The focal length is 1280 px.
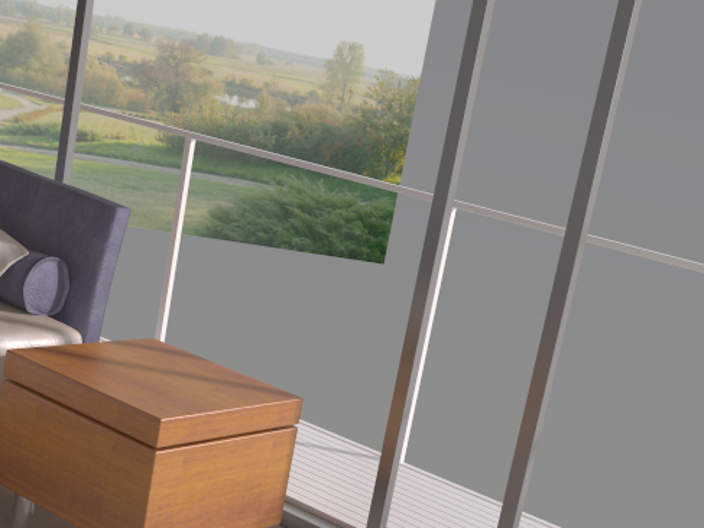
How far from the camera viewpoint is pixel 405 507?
4336 millimetres

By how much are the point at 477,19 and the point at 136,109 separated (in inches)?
816

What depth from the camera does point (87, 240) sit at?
4035mm

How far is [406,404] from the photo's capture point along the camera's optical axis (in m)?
3.84

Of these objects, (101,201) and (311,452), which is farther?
(311,452)

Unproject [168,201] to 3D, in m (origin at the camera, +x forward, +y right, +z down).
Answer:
(24.29, -3.46, -1.16)

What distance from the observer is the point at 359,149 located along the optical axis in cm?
2487

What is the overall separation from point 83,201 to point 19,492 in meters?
1.00

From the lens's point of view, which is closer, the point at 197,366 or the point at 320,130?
the point at 197,366

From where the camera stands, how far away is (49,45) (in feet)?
76.5

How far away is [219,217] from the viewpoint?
80.6 feet

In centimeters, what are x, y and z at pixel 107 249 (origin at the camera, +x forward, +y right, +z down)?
(399, -76, -4)

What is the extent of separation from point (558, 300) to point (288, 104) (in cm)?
2115

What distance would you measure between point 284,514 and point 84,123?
2039 centimetres

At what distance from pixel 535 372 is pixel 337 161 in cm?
2135

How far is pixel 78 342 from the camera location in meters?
3.89

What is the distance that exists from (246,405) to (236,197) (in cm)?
2126

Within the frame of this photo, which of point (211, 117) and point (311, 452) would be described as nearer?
point (311, 452)

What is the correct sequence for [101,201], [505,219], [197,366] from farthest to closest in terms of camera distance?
[505,219] > [101,201] > [197,366]

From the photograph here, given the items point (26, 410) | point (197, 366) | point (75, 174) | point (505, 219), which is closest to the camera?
point (26, 410)

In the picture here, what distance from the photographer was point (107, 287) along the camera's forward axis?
13.2 feet

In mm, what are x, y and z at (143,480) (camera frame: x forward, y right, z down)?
(3210, -529, 549)

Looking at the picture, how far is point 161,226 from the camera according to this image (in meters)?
24.3
